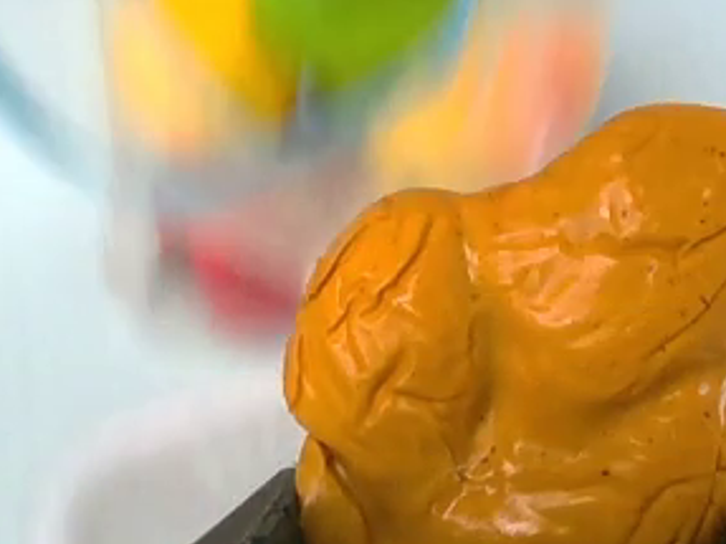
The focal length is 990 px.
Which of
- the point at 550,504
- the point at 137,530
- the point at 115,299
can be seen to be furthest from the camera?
the point at 115,299

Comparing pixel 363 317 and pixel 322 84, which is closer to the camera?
pixel 363 317

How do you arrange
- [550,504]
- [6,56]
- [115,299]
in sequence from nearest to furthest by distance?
[550,504], [115,299], [6,56]

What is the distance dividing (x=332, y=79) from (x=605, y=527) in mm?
260

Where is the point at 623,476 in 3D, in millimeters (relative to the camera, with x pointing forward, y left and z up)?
(115, -31, -24)

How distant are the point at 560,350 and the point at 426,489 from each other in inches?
0.92

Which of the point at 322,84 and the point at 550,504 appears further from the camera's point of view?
the point at 322,84

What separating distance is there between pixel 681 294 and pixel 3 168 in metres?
0.44

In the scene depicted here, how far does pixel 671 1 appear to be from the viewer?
0.50 m

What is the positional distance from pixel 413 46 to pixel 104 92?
211 millimetres

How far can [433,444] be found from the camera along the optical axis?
118mm

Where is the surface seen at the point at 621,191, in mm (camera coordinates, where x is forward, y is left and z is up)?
(116, -31, 10)

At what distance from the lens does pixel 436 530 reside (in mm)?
119

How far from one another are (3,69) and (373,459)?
0.45 metres

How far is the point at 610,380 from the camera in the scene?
0.375ft

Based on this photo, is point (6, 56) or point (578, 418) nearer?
point (578, 418)

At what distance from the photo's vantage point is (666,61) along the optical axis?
1.600ft

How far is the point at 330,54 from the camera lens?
35.3 cm

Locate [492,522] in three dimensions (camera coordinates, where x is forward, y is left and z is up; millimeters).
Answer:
(116, -15, -30)

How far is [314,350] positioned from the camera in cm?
12.2

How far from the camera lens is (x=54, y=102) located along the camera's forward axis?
0.51m

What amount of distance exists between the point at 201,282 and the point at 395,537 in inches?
11.75

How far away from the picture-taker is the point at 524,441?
0.389ft
